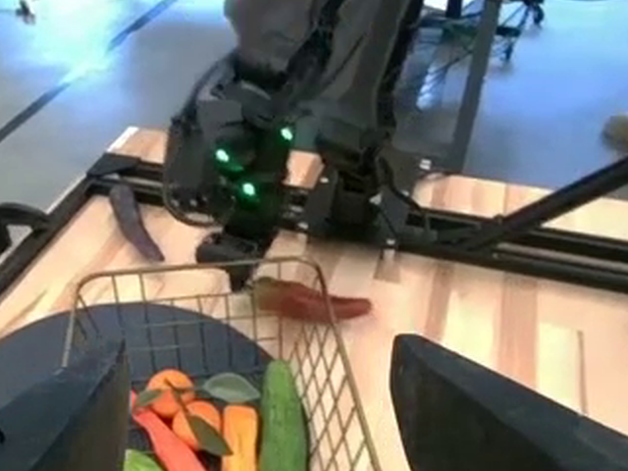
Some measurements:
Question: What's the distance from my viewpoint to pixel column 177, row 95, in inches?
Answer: Around 118.1 in.

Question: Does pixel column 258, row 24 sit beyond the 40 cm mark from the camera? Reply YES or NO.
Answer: YES

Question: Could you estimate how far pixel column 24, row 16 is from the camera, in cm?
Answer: Depth: 384.9 cm.

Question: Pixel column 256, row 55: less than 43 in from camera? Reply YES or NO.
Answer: YES

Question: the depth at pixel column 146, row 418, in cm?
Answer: Close to 54.7 cm.

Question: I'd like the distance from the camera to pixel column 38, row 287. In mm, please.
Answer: About 715 mm.

